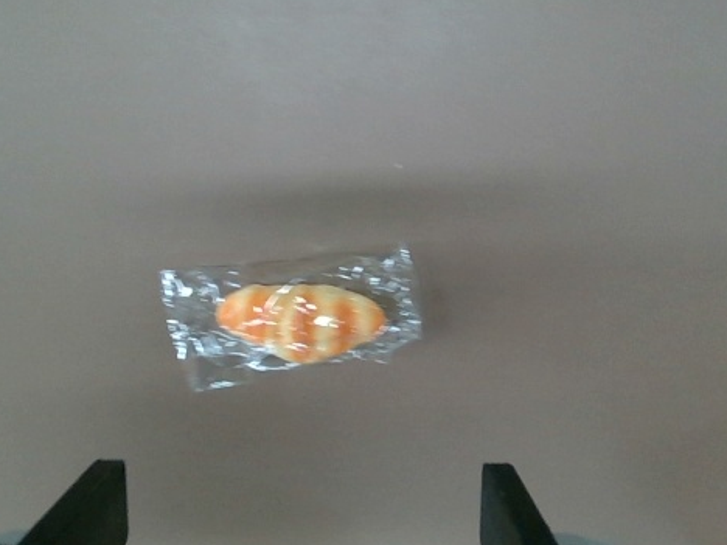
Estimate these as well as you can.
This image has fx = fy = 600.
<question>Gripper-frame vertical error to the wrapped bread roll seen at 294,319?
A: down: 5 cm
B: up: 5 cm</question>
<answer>A</answer>
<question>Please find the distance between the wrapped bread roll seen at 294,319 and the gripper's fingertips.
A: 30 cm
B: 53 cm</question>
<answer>A</answer>
